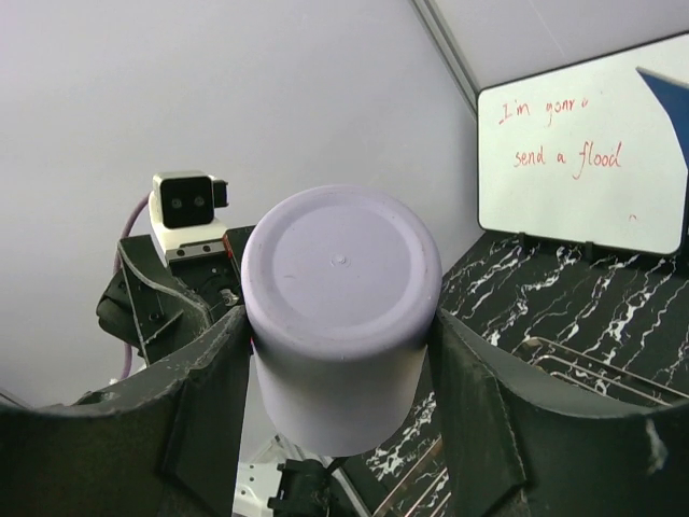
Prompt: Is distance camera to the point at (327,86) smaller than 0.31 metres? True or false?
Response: False.

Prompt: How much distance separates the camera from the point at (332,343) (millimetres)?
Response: About 113 millimetres.

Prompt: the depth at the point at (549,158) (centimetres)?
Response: About 74.9 centimetres.

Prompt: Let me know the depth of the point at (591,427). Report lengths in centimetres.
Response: About 5.0 centimetres.

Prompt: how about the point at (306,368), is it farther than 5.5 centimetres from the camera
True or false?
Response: True.

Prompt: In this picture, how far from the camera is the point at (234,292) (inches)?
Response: About 12.7 inches.

